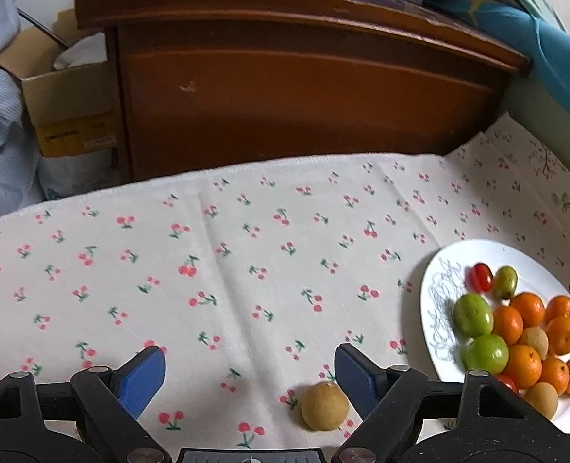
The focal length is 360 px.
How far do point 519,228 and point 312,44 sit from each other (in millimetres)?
293

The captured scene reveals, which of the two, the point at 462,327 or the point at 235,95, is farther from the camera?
the point at 235,95

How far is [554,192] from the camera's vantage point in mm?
324

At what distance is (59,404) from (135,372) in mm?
32

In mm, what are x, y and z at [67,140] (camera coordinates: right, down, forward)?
(-298, -134, 429)

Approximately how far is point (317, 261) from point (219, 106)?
178 millimetres

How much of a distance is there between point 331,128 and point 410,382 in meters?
0.327

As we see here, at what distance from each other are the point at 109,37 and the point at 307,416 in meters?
0.325

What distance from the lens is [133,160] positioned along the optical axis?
35.0 centimetres

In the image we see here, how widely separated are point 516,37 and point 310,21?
0.985 feet

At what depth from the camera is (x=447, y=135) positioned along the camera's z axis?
1.364ft

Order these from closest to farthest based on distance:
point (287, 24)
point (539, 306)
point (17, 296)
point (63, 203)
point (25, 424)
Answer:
point (25, 424)
point (17, 296)
point (539, 306)
point (63, 203)
point (287, 24)

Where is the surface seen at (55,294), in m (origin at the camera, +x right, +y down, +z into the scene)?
(-0.156, 0.041, 0.210)

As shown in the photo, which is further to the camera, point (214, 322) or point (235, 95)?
point (235, 95)

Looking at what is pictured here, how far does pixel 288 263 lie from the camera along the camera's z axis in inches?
10.33

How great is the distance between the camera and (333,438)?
17.8 centimetres

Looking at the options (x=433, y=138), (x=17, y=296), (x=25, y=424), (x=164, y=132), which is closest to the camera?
(x=25, y=424)

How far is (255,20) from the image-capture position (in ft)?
0.902

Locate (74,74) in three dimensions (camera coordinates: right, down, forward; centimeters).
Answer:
(-25.3, -20.2, 36.3)

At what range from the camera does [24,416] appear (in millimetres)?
58

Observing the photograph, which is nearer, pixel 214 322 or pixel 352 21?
pixel 214 322

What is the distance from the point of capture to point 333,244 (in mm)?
284

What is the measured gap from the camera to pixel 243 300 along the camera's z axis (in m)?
0.235
